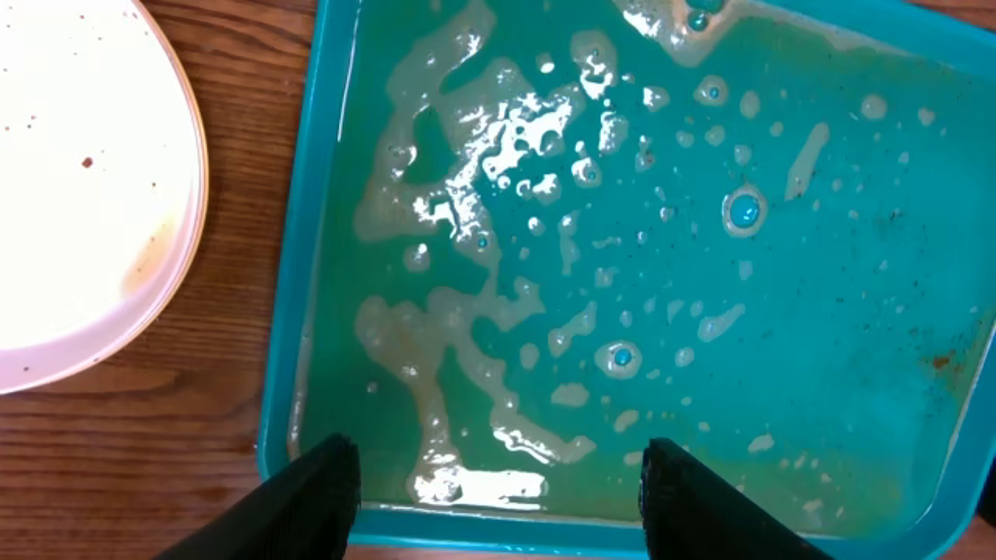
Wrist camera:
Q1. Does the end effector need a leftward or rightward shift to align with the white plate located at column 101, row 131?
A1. Left.

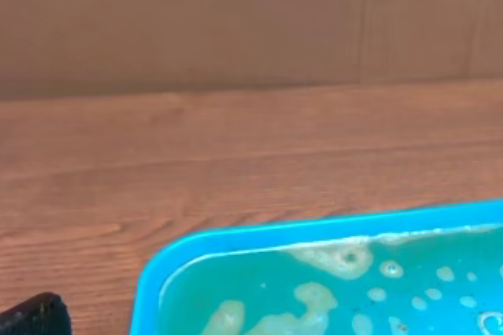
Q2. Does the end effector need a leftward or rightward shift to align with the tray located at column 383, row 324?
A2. Right.

